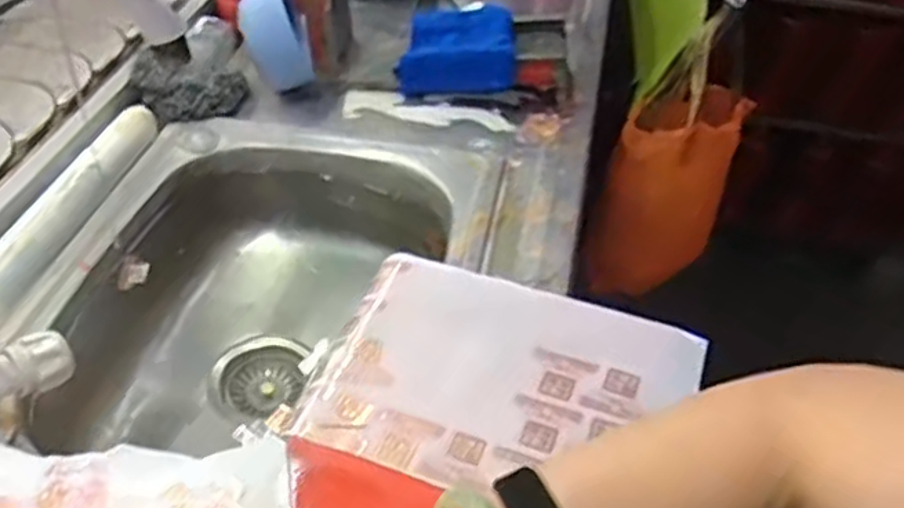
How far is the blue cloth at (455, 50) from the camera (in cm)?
90.6
